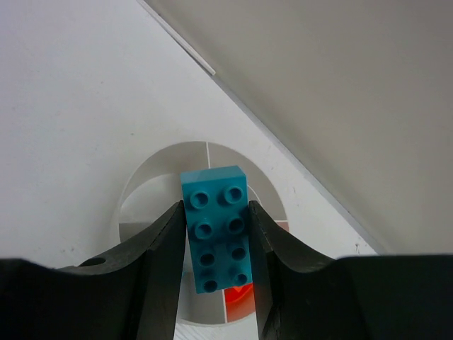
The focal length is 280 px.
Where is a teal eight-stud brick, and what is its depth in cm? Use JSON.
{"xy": [214, 193], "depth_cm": 12.9}
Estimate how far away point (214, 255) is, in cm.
13.4
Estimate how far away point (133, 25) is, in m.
0.395
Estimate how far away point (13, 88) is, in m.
0.285
